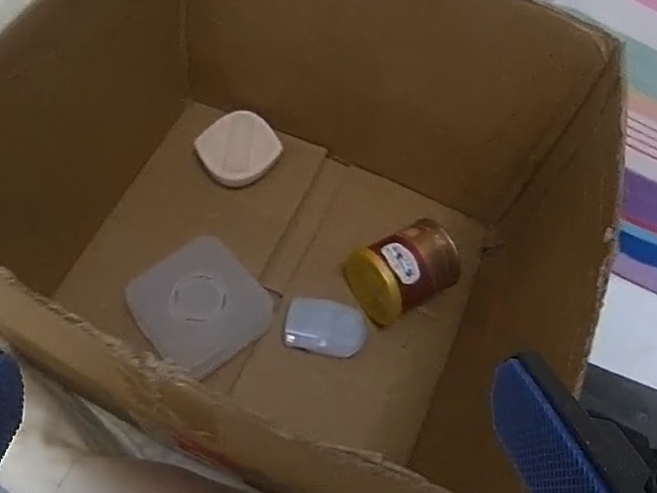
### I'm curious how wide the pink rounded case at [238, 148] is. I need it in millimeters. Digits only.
67

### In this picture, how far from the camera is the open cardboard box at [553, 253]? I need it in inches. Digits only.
11.6

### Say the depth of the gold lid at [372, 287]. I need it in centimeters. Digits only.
40.3

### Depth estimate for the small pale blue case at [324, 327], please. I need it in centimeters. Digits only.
40.6

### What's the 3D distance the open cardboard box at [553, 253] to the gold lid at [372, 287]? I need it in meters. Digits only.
0.138

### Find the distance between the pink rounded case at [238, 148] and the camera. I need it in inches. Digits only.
19.0

